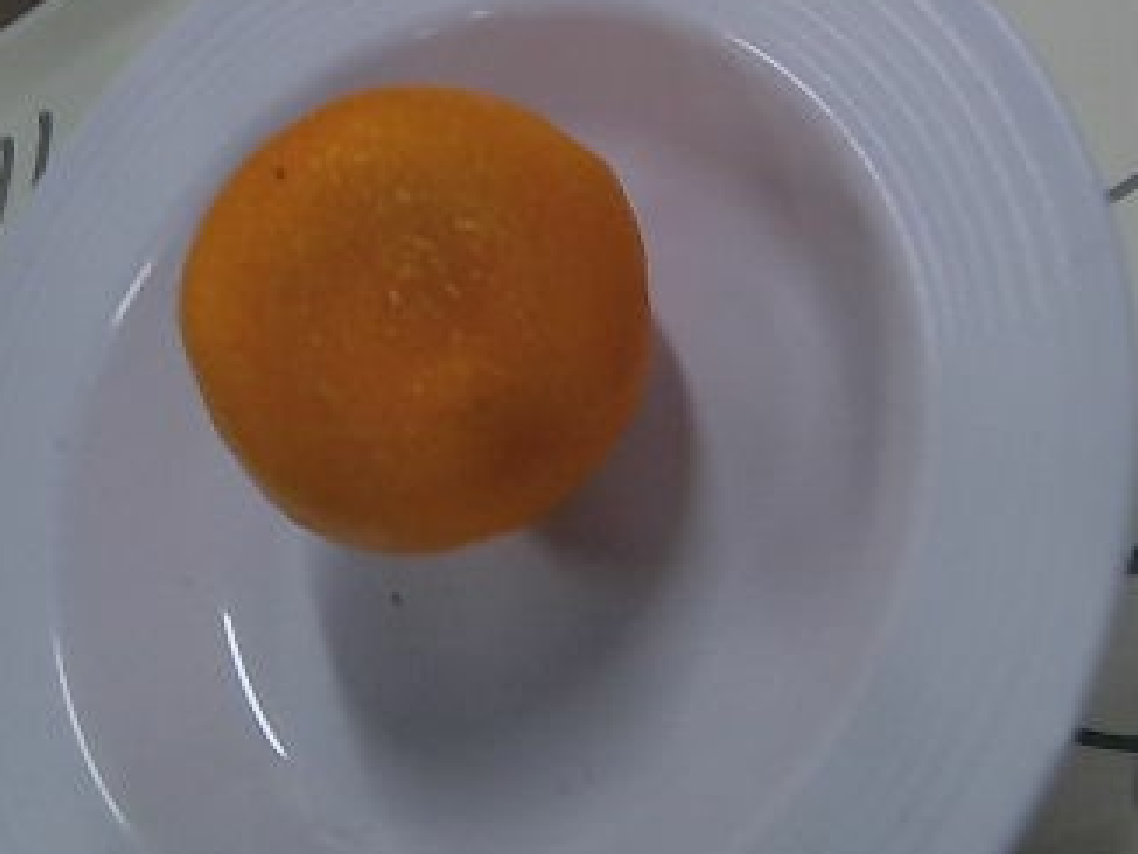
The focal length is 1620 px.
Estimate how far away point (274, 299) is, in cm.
22.1
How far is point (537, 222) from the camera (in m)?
0.223
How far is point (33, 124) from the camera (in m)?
0.391
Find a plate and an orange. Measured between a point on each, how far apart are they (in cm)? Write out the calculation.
Plate: pixel (611, 803), depth ≈ 24.2 cm
Orange: pixel (414, 313), depth ≈ 21.7 cm
Difference in the image plane ≈ 7.9 cm
Depth difference = 24.2 − 21.7 = 2.5 cm
Straight-line distance = √(difference in the image plane² + depth difference²) = √(7.9² + 2.5²) = 8.3 cm
